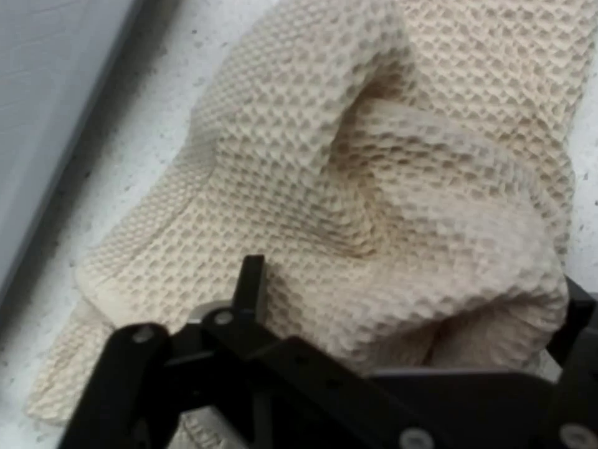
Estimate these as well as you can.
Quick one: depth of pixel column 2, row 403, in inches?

7.4 inches, roughly.

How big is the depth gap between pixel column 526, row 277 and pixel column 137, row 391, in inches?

It's 1.1 inches farther away.

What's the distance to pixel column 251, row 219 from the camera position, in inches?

About 6.0 inches.

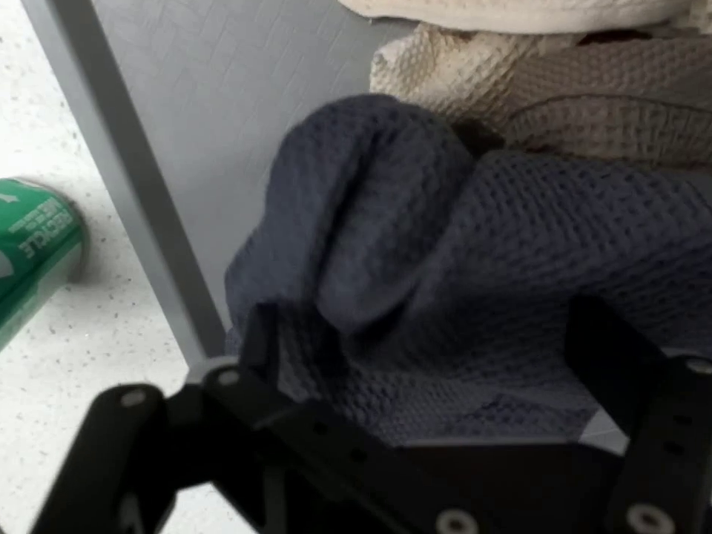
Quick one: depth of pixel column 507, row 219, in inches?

5.5 inches, roughly.

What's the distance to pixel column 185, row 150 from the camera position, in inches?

About 9.5 inches.

